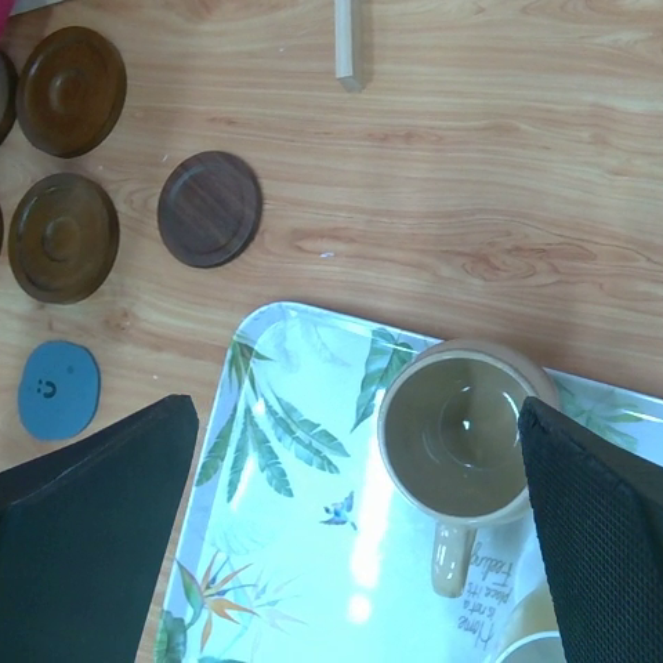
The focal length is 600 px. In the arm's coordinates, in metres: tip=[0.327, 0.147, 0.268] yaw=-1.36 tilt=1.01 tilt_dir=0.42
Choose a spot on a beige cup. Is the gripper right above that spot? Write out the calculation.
Beige cup: at (450, 406)
Spot straight below the gripper: (473, 400)
Gap right in the picture: about -0.013 m
Gap up in the picture: about -0.003 m
Picture right, in the arm's axes = (cos(yaw), sin(yaw)) = (cos(-1.36), sin(-1.36)) = (0.209, -0.978)
Picture up, in the arm's axes = (-sin(yaw), cos(yaw)) = (0.978, 0.209)
Move = gap right * picture right + gap up * picture up = -0.013 * (0.209, -0.978) + (-0.003) * (0.978, 0.209) = (-0.006, 0.012) m
New position = tip + move = (0.327, 0.147) + (-0.006, 0.012) = (0.321, 0.159) m
Length of the move = sqrt((-0.006)^2 + 0.012^2) = 0.013 m
Lined up (within 0.02 m)? 0.013 < 0.02, so yes
